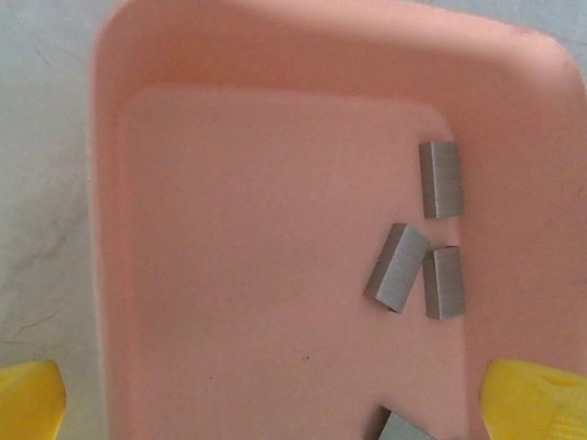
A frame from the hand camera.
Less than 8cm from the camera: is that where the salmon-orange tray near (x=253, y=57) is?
no
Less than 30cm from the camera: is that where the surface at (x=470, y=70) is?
yes
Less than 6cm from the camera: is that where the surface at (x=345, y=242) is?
no
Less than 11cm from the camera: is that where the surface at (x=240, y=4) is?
yes
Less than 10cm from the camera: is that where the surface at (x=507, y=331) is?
no
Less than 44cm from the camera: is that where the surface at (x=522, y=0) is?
yes
